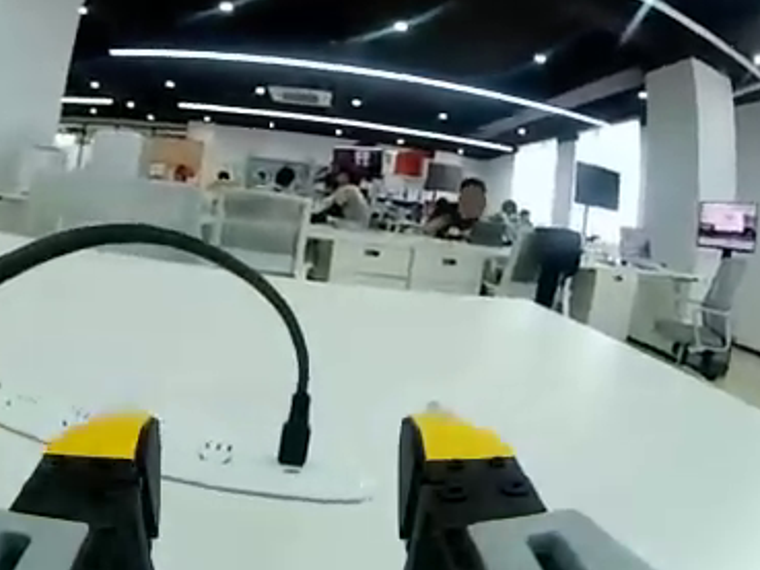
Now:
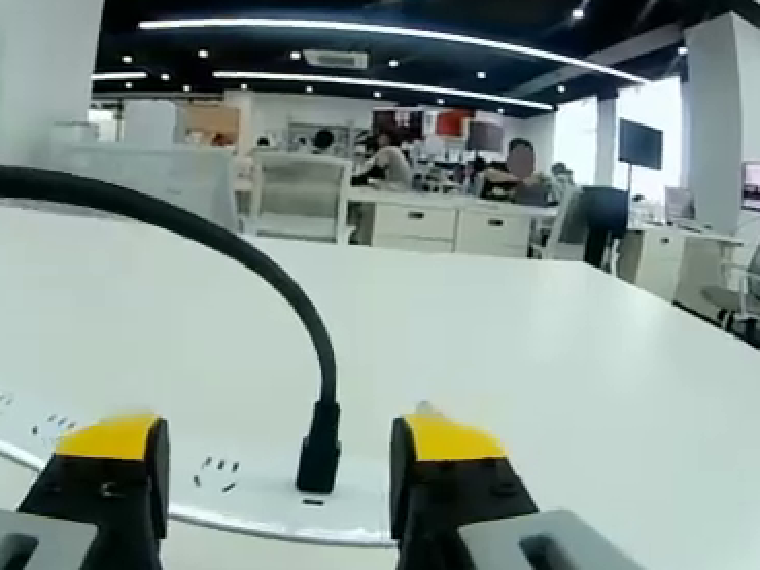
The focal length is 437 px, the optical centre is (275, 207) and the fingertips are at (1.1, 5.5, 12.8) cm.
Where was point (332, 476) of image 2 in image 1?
[305, 451]
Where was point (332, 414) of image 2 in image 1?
[305, 403]
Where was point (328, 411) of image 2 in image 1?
[302, 400]
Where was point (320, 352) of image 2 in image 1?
[298, 349]
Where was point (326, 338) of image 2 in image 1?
[302, 340]
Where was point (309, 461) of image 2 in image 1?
[288, 440]
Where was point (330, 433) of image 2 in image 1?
[303, 417]
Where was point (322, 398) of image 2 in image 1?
[298, 390]
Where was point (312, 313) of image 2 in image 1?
[292, 317]
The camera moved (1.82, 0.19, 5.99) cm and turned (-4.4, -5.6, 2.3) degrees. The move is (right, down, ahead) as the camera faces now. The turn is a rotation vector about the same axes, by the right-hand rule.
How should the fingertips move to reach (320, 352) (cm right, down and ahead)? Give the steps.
Same point in image 1: (298, 349)
Lens distortion: small
Corrected for the turn = (298, 349) rotated by (4.4, 5.6, -2.3) degrees = (345, 312)
Parallax in y = 312 - 352 = -40 px
Pixels from centre = 312 - 207 = 105 px
Depth = (focal length * move down - pixels from centre * move ahead) / parallax = (437 * 0.19 - 105 * 5.99) / (-40) = (83.03 - 628.95) / (-40) = -545.92 / (-40) = 13.6 cm
Right of the camera: about 1.5 cm
Down from the camera: about 4.8 cm
Offset = (right, down, depth) - fingertips = (1.5, 4.8, 13.6) - (1.1, 5.5, 12.8) = (0.4, -0.7, 0.8) cm
Between the fingers? maybe
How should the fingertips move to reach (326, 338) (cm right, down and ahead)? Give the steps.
Same point in image 1: (302, 340)
Lens distortion: small
Corrected for the turn = (302, 340) rotated by (4.4, 5.6, -2.3) degrees = (349, 303)
Parallax in y = 303 - 338 = -35 px
Pixels from centre = 303 - 207 = 96 px
Depth = (focal length * move down - pixels from centre * move ahead) / parallax = (437 * 0.19 - 96 * 5.99) / (-35) = (83.03 - 575.04) / (-35) = -492.01 / (-35) = 14.1 cm
Right of the camera: about 1.7 cm
Down from the camera: about 4.4 cm
Offset = (right, down, depth) - fingertips = (1.7, 4.4, 14.1) - (1.1, 5.5, 12.8) = (0.6, -1.1, 1.3) cm
Between the fingers? maybe
